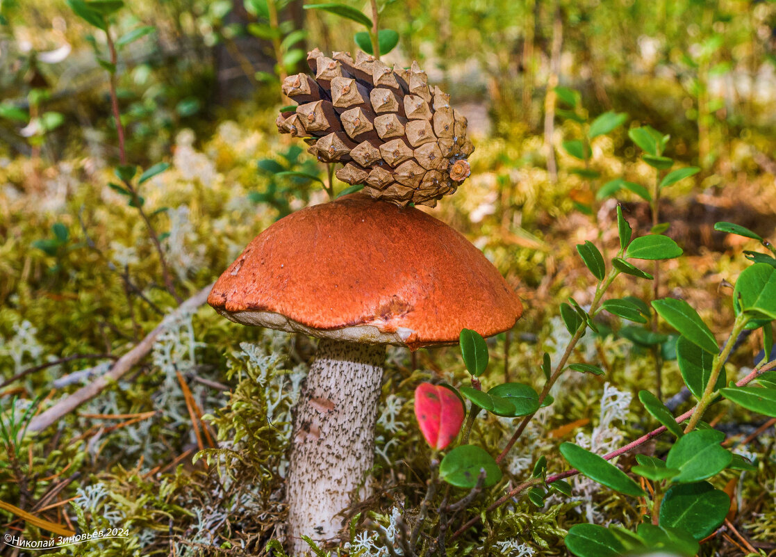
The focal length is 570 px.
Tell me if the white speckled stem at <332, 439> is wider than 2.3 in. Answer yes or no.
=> no
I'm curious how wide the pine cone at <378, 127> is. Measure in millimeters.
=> My estimate is 35 mm.
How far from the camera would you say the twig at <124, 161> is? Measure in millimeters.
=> Roughly 234 mm.
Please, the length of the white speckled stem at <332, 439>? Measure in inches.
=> Somewhere around 2.5 in.
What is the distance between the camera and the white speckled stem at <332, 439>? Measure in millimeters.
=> About 171 mm.
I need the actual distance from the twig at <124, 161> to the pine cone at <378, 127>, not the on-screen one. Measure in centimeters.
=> ~14.0 cm
